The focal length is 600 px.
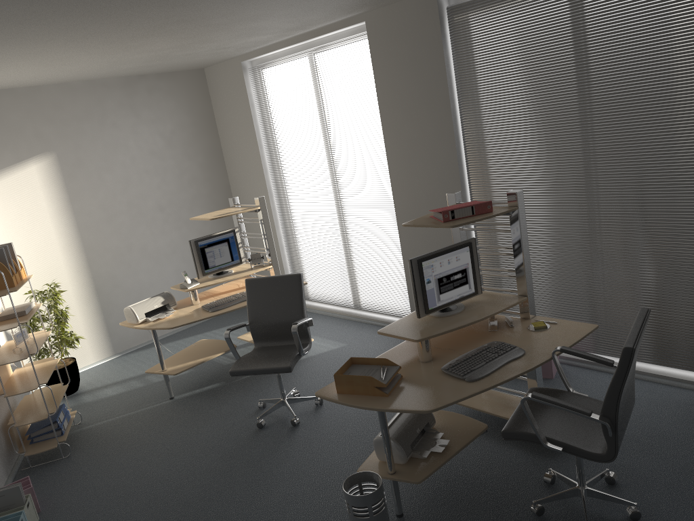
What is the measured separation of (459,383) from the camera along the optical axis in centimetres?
319

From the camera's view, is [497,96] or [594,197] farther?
[497,96]

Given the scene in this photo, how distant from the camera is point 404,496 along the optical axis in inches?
139

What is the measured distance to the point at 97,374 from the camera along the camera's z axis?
6.37 meters

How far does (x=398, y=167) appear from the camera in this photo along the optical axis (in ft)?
17.9

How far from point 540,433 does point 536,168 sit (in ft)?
7.57

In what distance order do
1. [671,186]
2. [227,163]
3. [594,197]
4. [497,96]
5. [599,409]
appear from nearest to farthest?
[599,409], [671,186], [594,197], [497,96], [227,163]

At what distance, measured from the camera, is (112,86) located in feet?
21.6

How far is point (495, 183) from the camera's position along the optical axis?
4850mm

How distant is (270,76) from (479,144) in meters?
2.73

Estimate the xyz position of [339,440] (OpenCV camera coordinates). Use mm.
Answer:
(-55, 1272, 4247)

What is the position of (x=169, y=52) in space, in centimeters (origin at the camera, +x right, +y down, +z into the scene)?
(-161, -188, 544)

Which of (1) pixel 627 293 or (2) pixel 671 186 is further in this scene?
(1) pixel 627 293

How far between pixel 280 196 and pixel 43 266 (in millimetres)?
2631

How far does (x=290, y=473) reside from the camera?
3.97 metres

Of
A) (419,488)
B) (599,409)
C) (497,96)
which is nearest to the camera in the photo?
(599,409)

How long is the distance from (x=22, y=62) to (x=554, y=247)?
169 inches

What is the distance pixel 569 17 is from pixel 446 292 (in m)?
2.05

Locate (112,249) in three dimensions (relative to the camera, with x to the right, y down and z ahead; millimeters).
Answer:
(-2610, -125, 6699)

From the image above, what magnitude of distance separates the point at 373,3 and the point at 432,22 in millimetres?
498

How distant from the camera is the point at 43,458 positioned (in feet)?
15.6

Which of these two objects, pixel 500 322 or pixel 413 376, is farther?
pixel 500 322

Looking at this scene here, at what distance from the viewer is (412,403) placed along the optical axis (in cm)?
307
